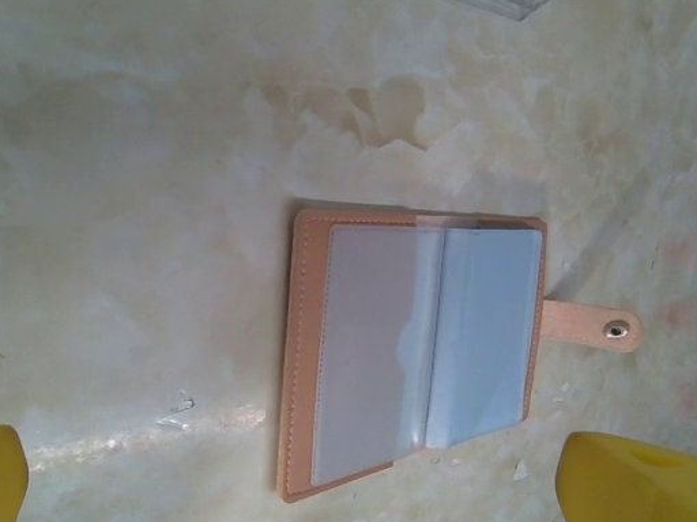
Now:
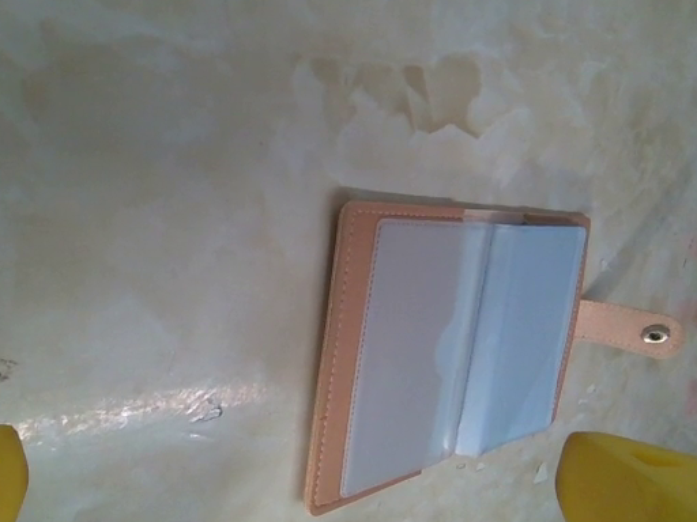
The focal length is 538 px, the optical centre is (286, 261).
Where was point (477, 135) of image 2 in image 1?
[425, 148]
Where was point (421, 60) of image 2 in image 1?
[365, 83]
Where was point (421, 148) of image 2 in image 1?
[371, 161]
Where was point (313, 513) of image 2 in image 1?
[287, 500]
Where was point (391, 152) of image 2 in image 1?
[342, 166]
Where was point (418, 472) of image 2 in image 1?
[390, 464]
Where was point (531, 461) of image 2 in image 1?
[509, 458]
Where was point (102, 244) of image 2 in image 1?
[78, 251]
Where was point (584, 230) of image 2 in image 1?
[540, 233]
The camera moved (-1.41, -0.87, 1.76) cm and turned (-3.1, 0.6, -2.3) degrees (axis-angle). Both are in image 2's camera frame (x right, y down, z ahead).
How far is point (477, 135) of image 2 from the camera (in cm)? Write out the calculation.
Same point in image 1: (425, 148)
Lens distortion: small
Without the rotation = (425, 148) rotated by (3.1, -0.6, 2.3) degrees = (426, 123)
Shift in x = 426 − 477 = -51 px
Pixels from centre = 426 − 286 = 140 px
Depth = (focal length × move right − pixels from centre × move ahead) / shift = (538 × (-1.41) − 140 × 1.76) / (-51) = (-758.58 − 246.4) / (-51) = -1004.98 / (-51) = 19.7 cm
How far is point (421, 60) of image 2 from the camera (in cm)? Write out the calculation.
Same point in image 1: (365, 83)
Lens distortion: small
Without the rotation = (365, 83) rotated by (3.1, -0.6, 2.3) degrees = (369, 54)
Shift in x = 369 − 421 = -52 px
Pixels from centre = 369 − 286 = 83 px
Depth = (focal length × move right − pixels from centre × move ahead) / shift = (538 × (-1.41) − 83 × 1.76) / (-52) = (-758.58 − 146.08) / (-52) = -904.66 / (-52) = 17.4 cm
